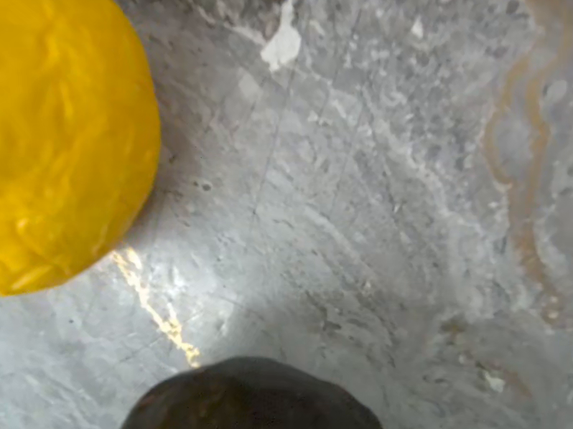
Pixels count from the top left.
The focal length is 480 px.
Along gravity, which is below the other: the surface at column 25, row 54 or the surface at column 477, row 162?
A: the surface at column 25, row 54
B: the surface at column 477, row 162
B
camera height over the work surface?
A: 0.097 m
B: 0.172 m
A
